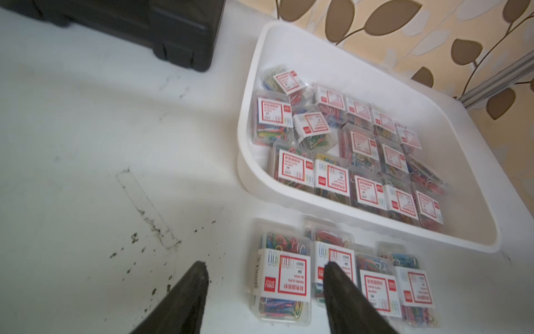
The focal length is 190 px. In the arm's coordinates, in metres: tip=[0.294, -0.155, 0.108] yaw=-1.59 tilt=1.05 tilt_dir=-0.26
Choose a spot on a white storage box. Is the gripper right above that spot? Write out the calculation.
White storage box: pixel (432, 114)
Spot straight below the gripper: (227, 277)
Error right in the image ≈ 0.341 m
Error up in the image ≈ 0.248 m
Image right, in the arm's axes = (cos(yaw), sin(yaw)) = (cos(-1.59), sin(-1.59)) = (-0.019, -1.000)
Image up, in the arm's axes = (-sin(yaw), cos(yaw)) = (1.000, -0.019)
Move = error right × image right + error up × image up = 0.341 × (-0.019, -1.000) + 0.248 × (1.000, -0.019) = (0.242, -0.346) m
Goal = tip + move = (0.294, -0.155) + (0.242, -0.346) = (0.536, -0.501) m
Length of the move = √(0.242² + (-0.346)²) = 0.422 m
Lined up (within 0.02 m)? 0.422 ≥ 0.02, so no
